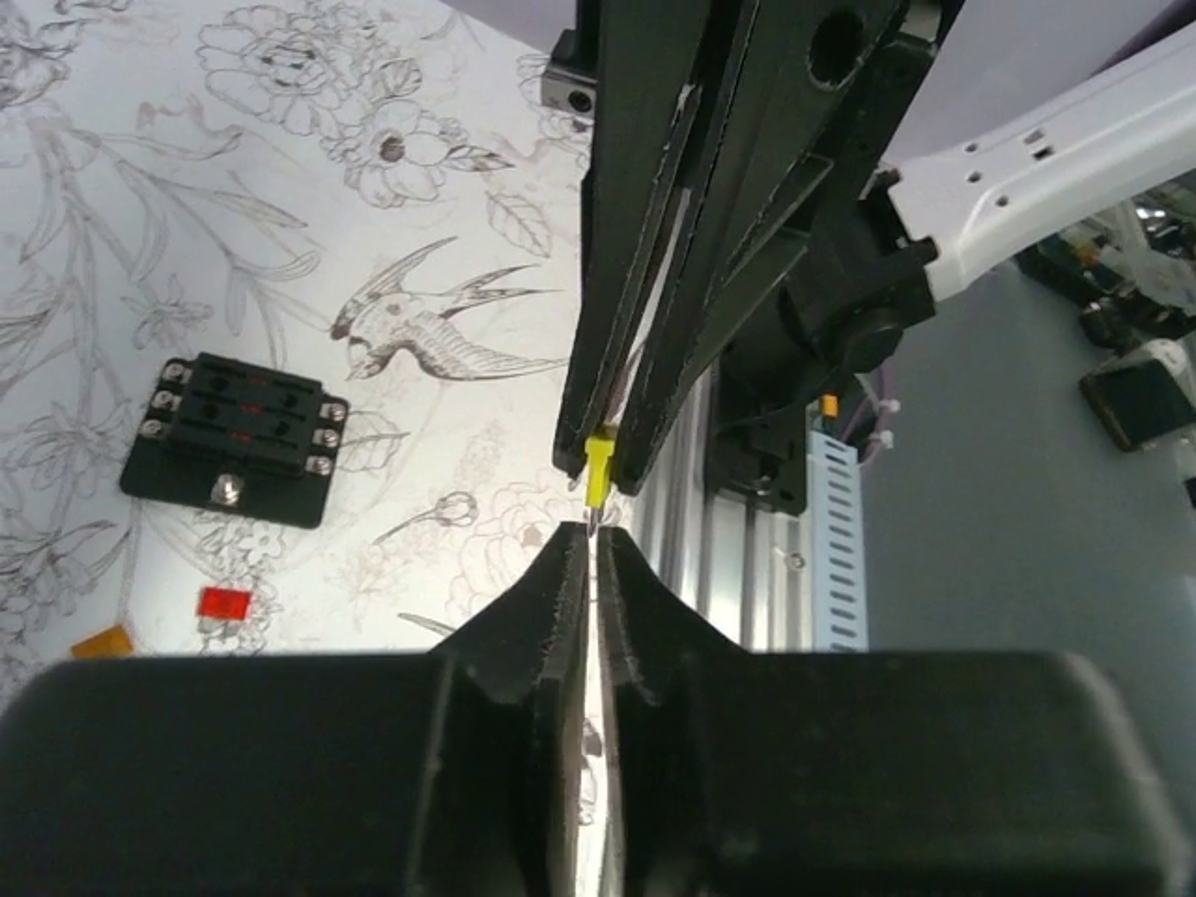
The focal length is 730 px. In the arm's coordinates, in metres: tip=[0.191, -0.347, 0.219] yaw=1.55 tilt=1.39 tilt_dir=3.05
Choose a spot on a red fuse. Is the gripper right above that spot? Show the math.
Red fuse: pixel (217, 602)
Spot straight below the gripper: (402, 706)
Offset right in the picture ≈ -0.083 m
Offset up in the picture ≈ 0.036 m
Picture right, in the arm's axes = (cos(yaw), sin(yaw)) = (cos(1.55), sin(1.55)) = (0.021, 1.000)
Picture up, in the arm's axes = (-sin(yaw), cos(yaw)) = (-1.000, 0.021)
Move = offset right × picture right + offset up × picture up = -0.083 × (0.021, 1.000) + 0.036 × (-1.000, 0.021) = (-0.038, -0.082) m
New position = tip + move = (0.191, -0.347) + (-0.038, -0.082) = (0.153, -0.429) m
Length of the move = √((-0.038)² + (-0.082)²) = 0.090 m
Lined up (within 0.02 m)? 0.090 ≥ 0.02, so no
